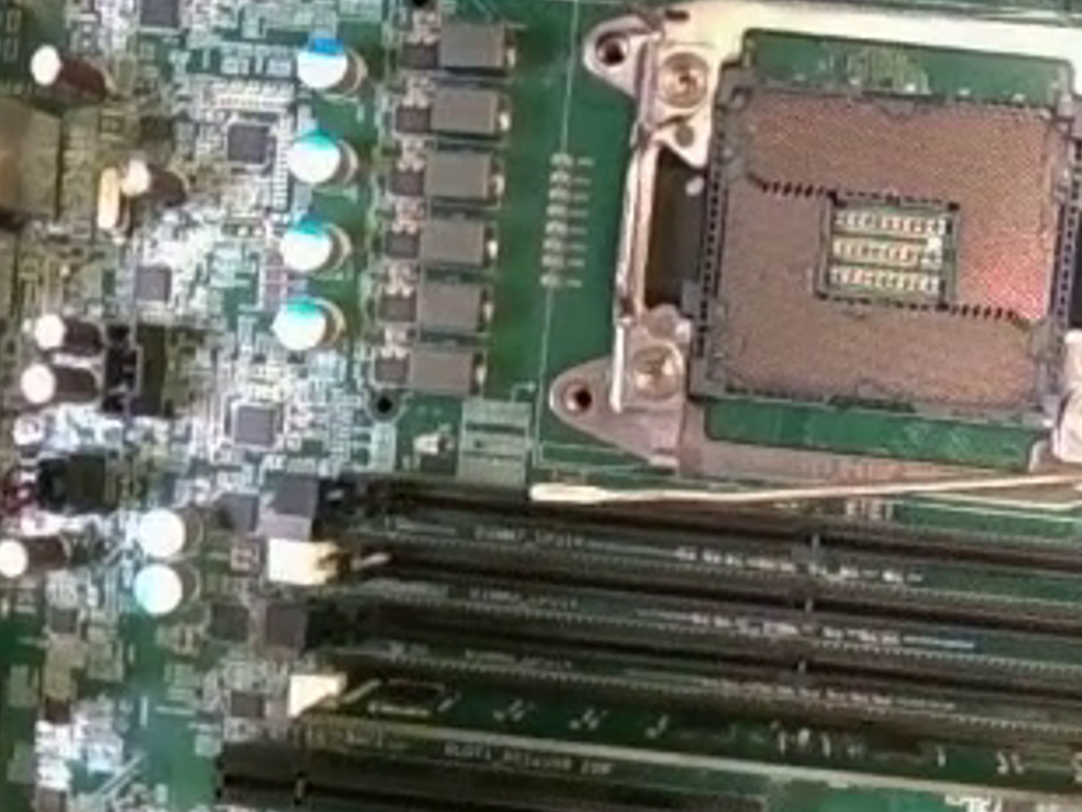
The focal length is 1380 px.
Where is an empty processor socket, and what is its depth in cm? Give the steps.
Pixel: (863, 243)
Endpoints: (884, 403), (909, 96)
Apparent span = √((909 − 884)² + (403 − 96)²) = 308 px
True span ≈ 4.9 cm
Depth = focal length × true span / apparent span = 1380 × 4.9 / 308 = 22.0 cm
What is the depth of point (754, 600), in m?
0.223
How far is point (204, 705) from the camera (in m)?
0.233
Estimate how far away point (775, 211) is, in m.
0.220
